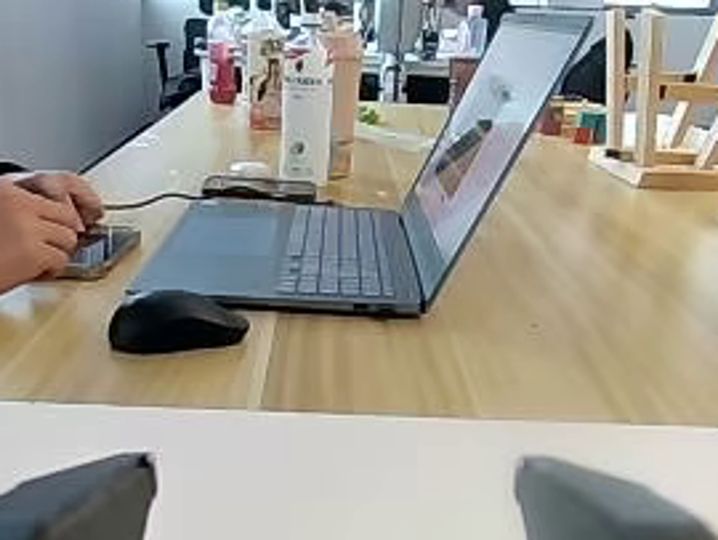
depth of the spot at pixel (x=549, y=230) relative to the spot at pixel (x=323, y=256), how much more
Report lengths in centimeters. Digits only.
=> 15.7
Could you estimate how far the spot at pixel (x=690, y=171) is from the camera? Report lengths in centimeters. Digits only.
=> 108.6
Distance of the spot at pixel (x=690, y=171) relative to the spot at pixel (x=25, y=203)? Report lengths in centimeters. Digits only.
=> 82.3
